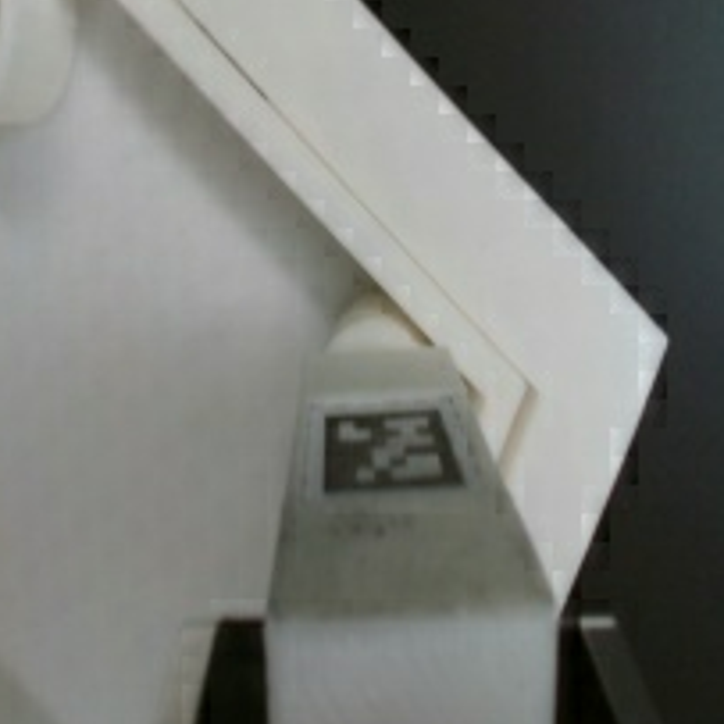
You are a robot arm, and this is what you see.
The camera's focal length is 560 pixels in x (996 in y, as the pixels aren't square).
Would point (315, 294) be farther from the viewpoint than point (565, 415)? yep
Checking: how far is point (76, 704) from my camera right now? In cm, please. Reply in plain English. Depth: 17 cm.
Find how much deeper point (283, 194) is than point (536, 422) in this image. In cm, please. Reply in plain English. 3 cm farther.
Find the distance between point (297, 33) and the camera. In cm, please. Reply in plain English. Depth: 12 cm.
